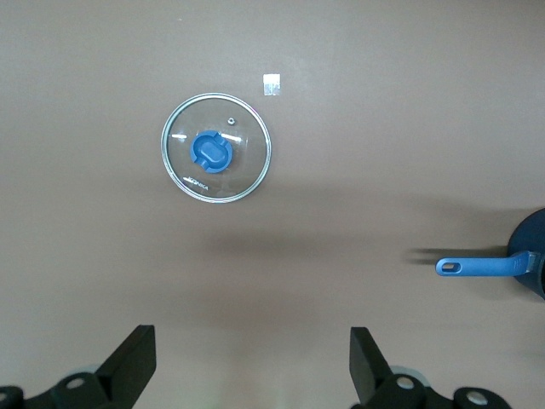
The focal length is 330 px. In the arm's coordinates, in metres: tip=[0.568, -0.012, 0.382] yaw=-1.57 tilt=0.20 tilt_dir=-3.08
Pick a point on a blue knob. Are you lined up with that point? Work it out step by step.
Blue knob: at (211, 152)
Where the gripper would land: (265, 178)
Gap right in the image ≈ -0.075 m
Gap up in the image ≈ 0.049 m
Image right, in the arm's axes = (cos(yaw), sin(yaw)) = (cos(-1.57), sin(-1.57)) = (0.001, -1.000)
Image up, in the arm's axes = (-sin(yaw), cos(yaw)) = (1.000, 0.001)
Move = gap right × image right + gap up × image up = -0.075 × (0.001, -1.000) + 0.049 × (1.000, 0.001) = (0.049, 0.075) m
Goal = tip + move = (0.568, -0.012) + (0.049, 0.075) = (0.617, 0.063) m
Distance to move = √(0.049² + 0.075²) = 0.090 m
Lined up (within 0.02 m)? 0.090 ≥ 0.02, so no
